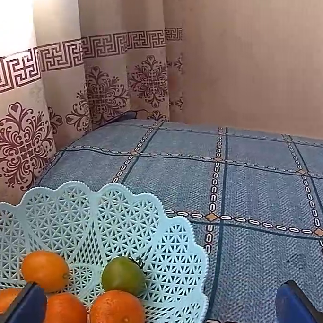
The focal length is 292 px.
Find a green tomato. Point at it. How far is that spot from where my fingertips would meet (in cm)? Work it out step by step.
Where the fingertips would meet: at (157, 280), depth: about 13.1 cm
Green tomato: at (123, 275), depth: about 21.9 cm
Forward = object depth - fingertip depth = 21.9 - 13.1 = 8.8 cm
Right of the fingertips: about -2.7 cm
Down from the fingertips: about 2.0 cm
Distance = sqrt(forward^2 + right^2 + down^2) = sqrt(8.8^2 + (-2.7)^2 + 2.0^2) = 9.4 cm
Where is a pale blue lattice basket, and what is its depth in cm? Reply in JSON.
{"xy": [162, 235], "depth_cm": 24.6}
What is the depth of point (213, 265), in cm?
26.2
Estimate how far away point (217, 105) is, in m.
1.09
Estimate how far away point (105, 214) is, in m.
0.28
